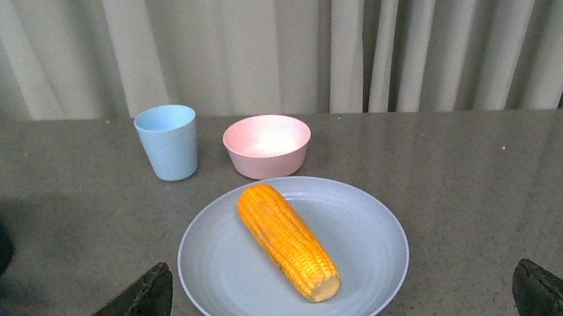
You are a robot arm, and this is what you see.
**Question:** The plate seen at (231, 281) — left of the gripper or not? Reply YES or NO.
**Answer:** YES

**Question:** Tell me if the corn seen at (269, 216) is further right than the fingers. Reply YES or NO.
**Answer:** NO

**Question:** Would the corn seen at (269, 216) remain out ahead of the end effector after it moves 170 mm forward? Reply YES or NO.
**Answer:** YES

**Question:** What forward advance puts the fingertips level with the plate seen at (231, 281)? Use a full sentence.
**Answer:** The approach-axis offset between the TCP and the plate seen at (231, 281) is 21.9 cm.

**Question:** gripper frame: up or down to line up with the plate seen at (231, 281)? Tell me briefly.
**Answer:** The gripper should go down.

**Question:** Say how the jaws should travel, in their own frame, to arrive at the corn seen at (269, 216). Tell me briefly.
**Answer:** Shift 4.7 cm left, 16.6 cm down and 26.1 cm forward.

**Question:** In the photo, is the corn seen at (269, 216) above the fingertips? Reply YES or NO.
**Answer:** YES.

